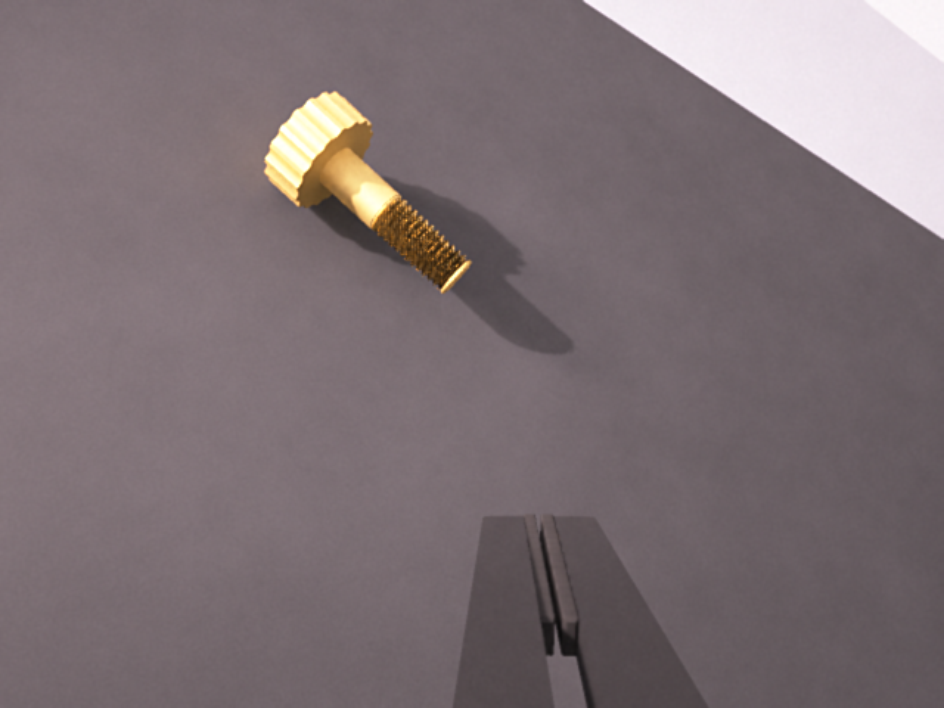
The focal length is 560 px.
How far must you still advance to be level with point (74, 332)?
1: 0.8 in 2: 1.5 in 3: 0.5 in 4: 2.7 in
4
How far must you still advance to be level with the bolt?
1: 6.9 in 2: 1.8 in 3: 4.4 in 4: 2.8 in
3
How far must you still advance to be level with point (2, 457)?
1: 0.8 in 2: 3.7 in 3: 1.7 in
3
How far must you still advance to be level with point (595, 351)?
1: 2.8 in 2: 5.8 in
2
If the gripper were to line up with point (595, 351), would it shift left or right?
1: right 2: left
1
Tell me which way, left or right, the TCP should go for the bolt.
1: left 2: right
1
